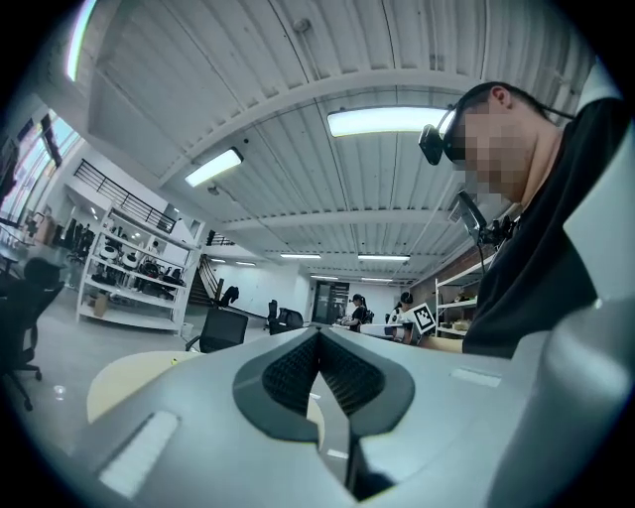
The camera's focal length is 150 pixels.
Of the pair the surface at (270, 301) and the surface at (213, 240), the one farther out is the surface at (213, 240).
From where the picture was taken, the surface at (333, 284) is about 5.03m away.
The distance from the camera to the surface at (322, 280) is 5.15m.
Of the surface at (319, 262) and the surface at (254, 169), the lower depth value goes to the surface at (254, 169).
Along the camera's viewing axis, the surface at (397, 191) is 1.92m out.
